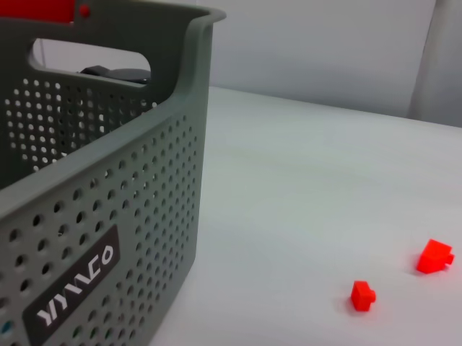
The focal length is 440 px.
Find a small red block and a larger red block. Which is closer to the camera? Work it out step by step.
Small red block: at (363, 295), depth: about 31.6 cm
Larger red block: at (434, 257), depth: about 36.4 cm
Comparison: 31.6 < 36.4
Closer to the camera: small red block
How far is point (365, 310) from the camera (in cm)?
32.2
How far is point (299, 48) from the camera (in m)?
0.78
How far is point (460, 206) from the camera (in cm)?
47.6
